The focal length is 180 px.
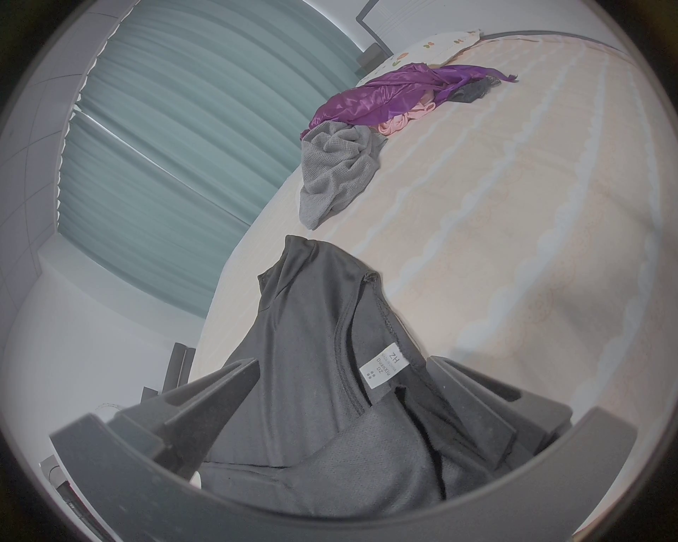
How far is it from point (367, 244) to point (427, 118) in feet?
0.949

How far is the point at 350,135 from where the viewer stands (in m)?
0.269

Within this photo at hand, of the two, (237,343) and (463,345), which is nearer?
(463,345)

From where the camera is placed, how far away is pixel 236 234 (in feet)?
5.222

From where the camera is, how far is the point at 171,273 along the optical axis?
1.636m

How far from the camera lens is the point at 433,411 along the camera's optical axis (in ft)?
0.278

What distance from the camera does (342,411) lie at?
0.421 feet

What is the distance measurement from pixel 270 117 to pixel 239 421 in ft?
5.356

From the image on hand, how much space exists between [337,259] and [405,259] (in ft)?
0.298

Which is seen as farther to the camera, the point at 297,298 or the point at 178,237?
the point at 178,237

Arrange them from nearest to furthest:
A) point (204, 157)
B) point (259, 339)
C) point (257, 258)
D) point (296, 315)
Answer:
point (296, 315) < point (259, 339) < point (257, 258) < point (204, 157)

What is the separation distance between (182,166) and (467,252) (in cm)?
183.4

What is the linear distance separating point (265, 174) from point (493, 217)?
1.572 metres

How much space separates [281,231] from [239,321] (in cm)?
26.9

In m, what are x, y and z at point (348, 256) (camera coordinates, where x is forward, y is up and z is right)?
(0.219, 0.017, 0.012)

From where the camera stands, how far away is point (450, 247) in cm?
13.8

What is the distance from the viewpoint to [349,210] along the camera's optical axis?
0.284 metres

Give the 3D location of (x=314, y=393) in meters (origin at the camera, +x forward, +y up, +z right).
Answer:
(0.160, -0.121, -0.024)

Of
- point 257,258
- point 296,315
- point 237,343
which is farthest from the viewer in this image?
point 257,258

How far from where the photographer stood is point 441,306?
124 mm

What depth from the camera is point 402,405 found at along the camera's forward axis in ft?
0.293

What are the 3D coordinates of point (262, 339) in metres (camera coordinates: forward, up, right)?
(0.282, -0.114, -0.126)
